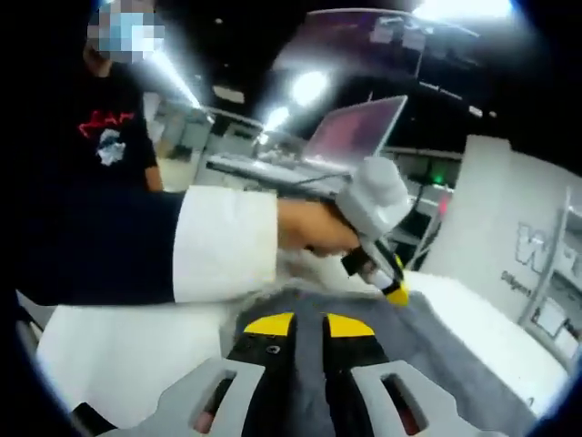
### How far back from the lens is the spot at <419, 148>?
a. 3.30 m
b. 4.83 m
a. 3.30 m

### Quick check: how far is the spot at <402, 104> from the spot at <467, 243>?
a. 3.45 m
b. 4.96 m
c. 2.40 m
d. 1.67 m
c. 2.40 m

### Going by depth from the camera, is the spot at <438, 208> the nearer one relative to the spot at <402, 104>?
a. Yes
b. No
b. No

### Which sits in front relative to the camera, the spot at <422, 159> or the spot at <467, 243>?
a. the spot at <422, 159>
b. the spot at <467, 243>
b. the spot at <467, 243>

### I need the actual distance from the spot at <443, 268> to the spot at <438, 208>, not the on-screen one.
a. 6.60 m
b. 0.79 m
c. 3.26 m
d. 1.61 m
b. 0.79 m

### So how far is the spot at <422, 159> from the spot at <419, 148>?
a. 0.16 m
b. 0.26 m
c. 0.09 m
b. 0.26 m

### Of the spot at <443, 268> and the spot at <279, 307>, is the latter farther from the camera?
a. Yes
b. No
b. No

